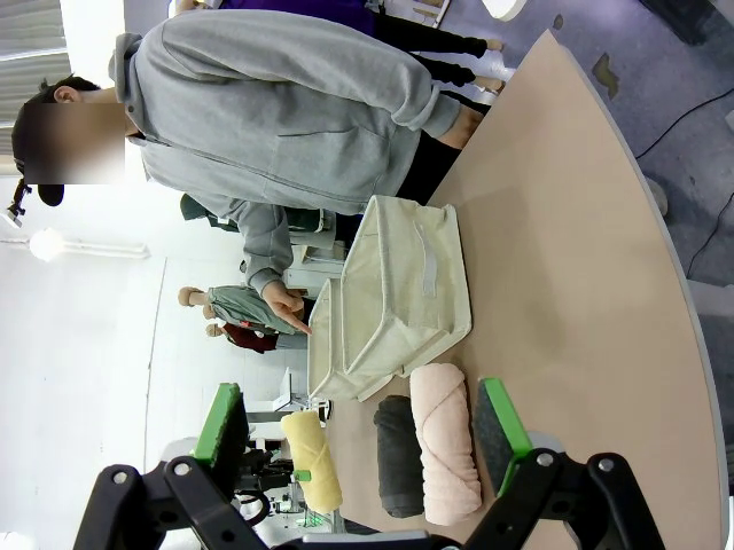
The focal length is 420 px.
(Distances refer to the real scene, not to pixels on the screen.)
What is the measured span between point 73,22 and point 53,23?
27.9cm

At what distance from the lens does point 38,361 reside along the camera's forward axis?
11.539 ft

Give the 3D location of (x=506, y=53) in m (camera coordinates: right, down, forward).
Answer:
(0.677, -1.134, 1.754)

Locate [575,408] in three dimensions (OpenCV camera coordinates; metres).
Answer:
(0.203, 0.123, 0.361)

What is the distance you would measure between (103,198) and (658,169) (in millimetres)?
4705

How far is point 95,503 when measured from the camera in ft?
0.23

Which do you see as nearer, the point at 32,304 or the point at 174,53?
the point at 174,53

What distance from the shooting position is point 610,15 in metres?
1.08

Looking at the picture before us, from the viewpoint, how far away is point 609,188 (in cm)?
34.1

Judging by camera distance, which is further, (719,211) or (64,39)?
(64,39)

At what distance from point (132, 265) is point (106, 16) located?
3.25m

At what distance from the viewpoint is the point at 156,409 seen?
4000 mm

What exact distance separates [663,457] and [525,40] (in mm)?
1910

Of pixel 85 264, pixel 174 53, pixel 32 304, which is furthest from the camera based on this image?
pixel 85 264

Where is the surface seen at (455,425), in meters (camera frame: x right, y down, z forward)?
(0.113, 0.184, 0.509)

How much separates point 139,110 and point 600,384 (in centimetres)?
76.0

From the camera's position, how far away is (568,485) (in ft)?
0.28

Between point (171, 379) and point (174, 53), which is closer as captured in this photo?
point (174, 53)

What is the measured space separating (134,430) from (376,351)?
4.30 meters

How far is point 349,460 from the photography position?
110.0 centimetres

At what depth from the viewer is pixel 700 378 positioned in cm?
23.3

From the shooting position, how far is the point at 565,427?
36.8 centimetres

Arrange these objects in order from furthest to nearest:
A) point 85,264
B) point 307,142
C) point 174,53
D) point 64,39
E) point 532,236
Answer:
1. point 85,264
2. point 64,39
3. point 307,142
4. point 174,53
5. point 532,236
